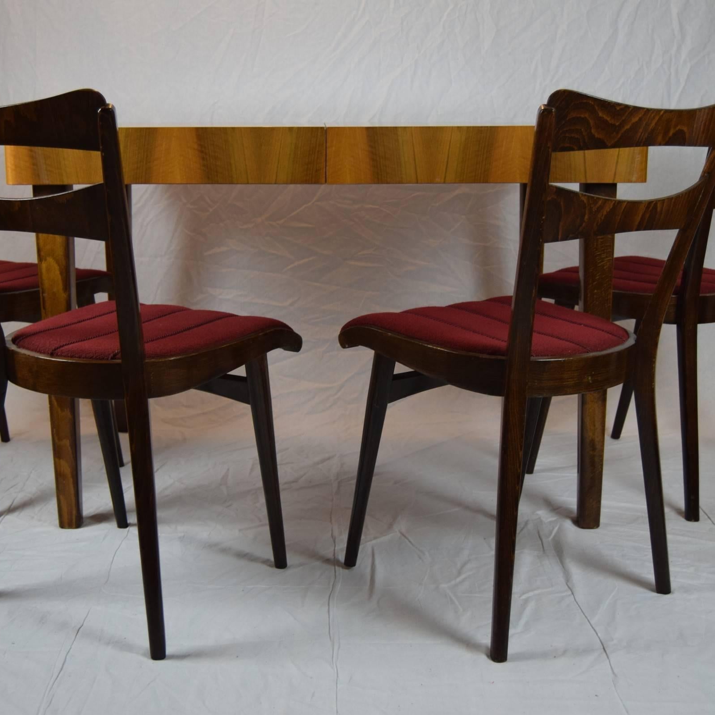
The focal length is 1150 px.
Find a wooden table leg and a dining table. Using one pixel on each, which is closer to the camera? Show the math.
Wooden table leg: pixel (61, 407), depth ~ 218.5 cm
Dining table: pixel (325, 167), depth ~ 196.3 cm
Comparison: 196.3 < 218.5
Closer: dining table
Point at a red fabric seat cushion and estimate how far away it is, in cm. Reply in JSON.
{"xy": [496, 323], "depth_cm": 187.5}
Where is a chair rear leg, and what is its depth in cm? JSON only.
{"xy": [506, 517], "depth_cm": 172.7}
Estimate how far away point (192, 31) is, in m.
2.89
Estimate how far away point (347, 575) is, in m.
2.05
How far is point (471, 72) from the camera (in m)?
2.89
